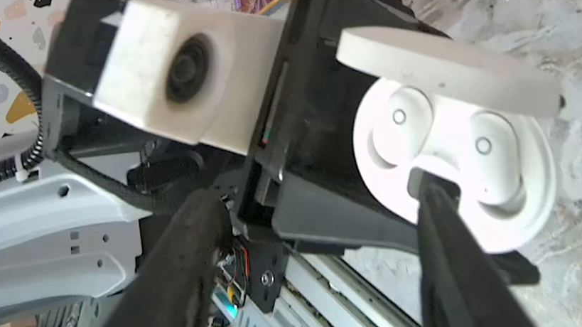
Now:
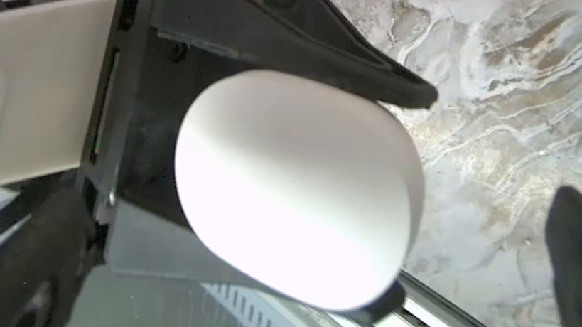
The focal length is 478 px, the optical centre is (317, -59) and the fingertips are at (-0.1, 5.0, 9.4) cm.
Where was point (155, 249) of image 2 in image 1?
[315, 215]
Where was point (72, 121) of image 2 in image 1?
[248, 114]
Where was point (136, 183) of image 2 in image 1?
[299, 164]
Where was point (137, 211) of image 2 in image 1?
[304, 183]
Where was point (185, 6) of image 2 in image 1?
[350, 19]
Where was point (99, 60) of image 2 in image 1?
[269, 69]
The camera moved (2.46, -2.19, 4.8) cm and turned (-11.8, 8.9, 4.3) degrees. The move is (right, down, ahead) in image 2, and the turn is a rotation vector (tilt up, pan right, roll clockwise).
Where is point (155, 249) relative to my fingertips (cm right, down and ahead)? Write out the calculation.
Match in image 1: (315, 215)
Lens distortion: small
Corrected for the turn = (315, 215) rotated by (11.8, -8.9, -4.3) degrees = (259, 100)
Shift in y = 100 - 249 = -149 px
Pixels from centre = 100 - (-59) = 159 px
Depth = (focal length · move down - pixels from centre · move ahead) / shift = (478 · (-2.19) - 159 · 4.8) / (-149) = (-1046.82 - 763.2) / (-149) = -1810.02 / (-149) = 12.1 cm
Right of the camera ≈ -4.1 cm
Down from the camera ≈ 7.3 cm
Offset = (right, down, depth) - fingertips = (-4.1, 7.3, 12.1) - (-0.1, 5.0, 9.4) = (-4.0, 2.3, 2.7) cm
Between the fingers? no
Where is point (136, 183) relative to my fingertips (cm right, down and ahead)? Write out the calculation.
Match in image 1: (299, 164)
Lens distortion: small
Corrected for the turn = (299, 164) rotated by (11.8, -8.9, -4.3) degrees = (240, 59)
Shift in y = 59 - 183 = -124 px
Pixels from centre = 59 - (-59) = 118 px
Depth = (focal length · move down - pixels from centre · move ahead) / shift = (478 · (-2.19) - 118 · 4.8) / (-124) = (-1046.82 - 566.4) / (-124) = -1613.22 / (-124) = 13.0 cm
Right of the camera ≈ -5.0 cm
Down from the camera ≈ 6.2 cm
Offset = (right, down, depth) - fingertips = (-5.0, 6.2, 13.0) - (-0.1, 5.0, 9.4) = (-4.9, 1.2, 3.6) cm
Between the fingers? no
